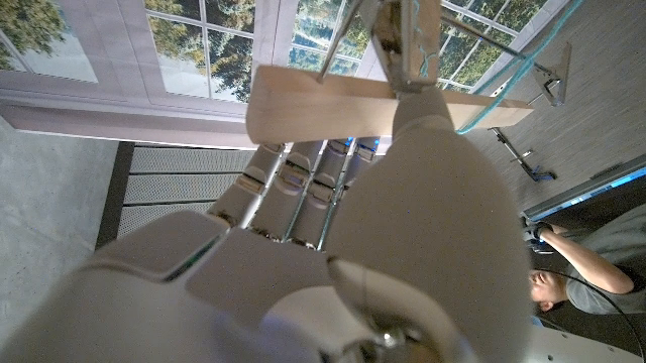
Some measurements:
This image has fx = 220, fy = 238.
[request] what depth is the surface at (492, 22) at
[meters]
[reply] Approx. 0.721 meters
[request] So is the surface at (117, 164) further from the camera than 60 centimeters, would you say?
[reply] Yes
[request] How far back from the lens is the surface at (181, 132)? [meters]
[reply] Approx. 0.723 meters
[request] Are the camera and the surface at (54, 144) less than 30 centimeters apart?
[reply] No
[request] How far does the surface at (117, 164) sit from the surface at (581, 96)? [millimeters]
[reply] Approx. 2754 millimeters
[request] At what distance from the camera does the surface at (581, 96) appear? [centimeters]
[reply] Approx. 140.3 centimeters
